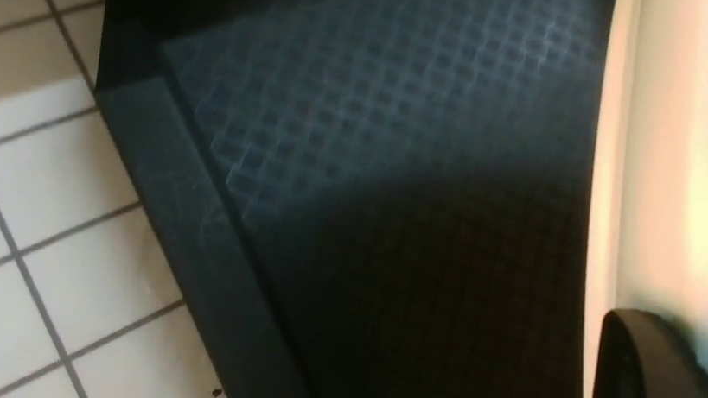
Operator: Find the depth of the point at (407, 95). (in m) No need to be exact. Tell me briefly.
Robot: Its depth is about 0.33 m.
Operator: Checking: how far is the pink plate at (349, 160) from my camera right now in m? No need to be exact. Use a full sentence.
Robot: This image doesn't seem to have a pink plate in it.
